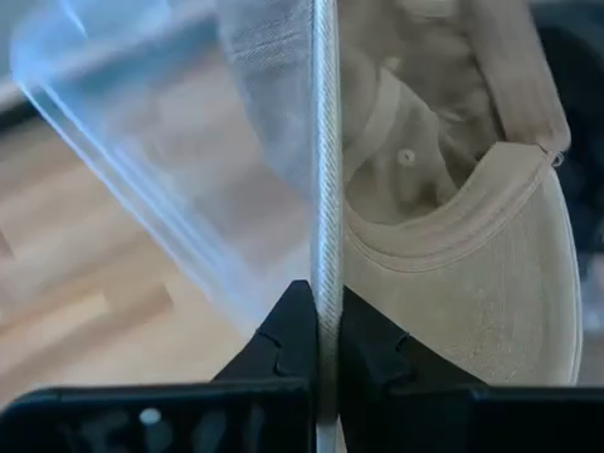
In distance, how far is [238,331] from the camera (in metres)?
0.397

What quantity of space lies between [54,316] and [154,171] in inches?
6.42

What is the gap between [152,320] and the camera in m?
0.383

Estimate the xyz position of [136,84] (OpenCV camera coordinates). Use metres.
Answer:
(-0.157, -0.134, 0.379)

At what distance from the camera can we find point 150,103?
1.253 ft

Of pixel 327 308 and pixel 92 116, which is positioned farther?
pixel 92 116

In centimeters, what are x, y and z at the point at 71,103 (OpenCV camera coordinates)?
(-21.4, -11.4, 36.8)

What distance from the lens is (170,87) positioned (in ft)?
1.264

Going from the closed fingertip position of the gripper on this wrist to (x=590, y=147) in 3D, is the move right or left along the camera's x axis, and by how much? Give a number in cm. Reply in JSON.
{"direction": "right", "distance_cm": 21.7}

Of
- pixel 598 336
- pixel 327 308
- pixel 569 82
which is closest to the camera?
pixel 327 308

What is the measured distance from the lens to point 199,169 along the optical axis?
0.391 metres

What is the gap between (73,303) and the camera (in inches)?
14.57

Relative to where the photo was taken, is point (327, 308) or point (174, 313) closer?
point (327, 308)

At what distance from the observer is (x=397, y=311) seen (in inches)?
7.25

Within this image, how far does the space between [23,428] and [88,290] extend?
38.3cm

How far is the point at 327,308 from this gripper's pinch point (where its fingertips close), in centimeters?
2.1

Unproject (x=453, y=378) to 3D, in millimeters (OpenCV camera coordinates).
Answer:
(23, 23, 61)

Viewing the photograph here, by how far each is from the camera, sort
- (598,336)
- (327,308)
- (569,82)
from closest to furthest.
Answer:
(327,308) < (569,82) < (598,336)

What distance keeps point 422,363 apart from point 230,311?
348 millimetres

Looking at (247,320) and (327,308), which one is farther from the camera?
(247,320)

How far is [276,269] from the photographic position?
1.326ft

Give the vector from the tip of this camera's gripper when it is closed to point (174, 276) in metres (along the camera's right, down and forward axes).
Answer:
(-0.129, 0.028, 0.277)

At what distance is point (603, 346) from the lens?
0.465 meters

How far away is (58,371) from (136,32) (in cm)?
32.5

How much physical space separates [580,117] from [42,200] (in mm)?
461

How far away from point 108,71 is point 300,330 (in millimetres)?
385

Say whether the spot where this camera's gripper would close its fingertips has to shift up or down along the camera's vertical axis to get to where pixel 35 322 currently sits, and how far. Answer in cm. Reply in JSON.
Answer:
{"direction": "down", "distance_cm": 6.9}
